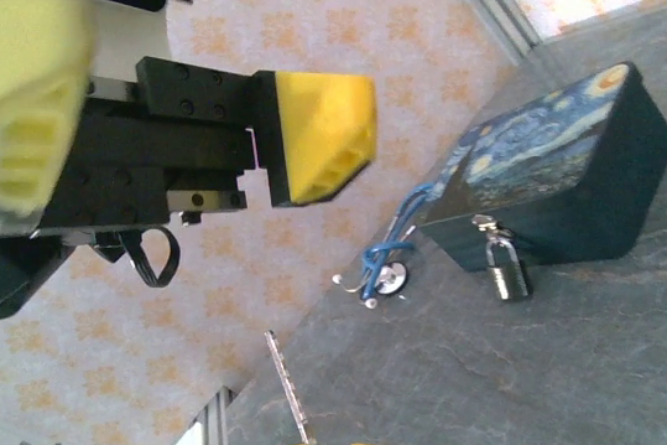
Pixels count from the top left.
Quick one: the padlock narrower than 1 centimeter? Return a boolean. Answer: False
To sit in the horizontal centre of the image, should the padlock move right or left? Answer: left
